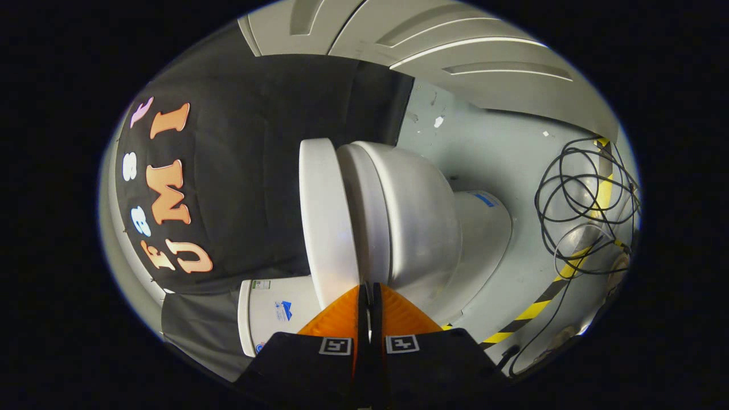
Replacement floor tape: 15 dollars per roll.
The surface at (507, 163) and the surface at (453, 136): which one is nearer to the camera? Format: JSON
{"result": "surface at (507, 163)"}
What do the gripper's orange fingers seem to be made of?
They seem to be made of a flexible plastic or rubber-like material.
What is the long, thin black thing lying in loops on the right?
A coiled cable
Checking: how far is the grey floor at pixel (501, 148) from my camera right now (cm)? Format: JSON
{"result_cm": 40.6}
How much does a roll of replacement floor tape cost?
15 dollars
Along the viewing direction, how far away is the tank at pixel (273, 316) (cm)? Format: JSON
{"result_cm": 38.0}
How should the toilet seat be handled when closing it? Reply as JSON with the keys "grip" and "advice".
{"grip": "the front edge", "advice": "Lower it slowly and don't let it slam."}
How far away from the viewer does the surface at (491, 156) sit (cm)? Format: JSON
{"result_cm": 44.9}
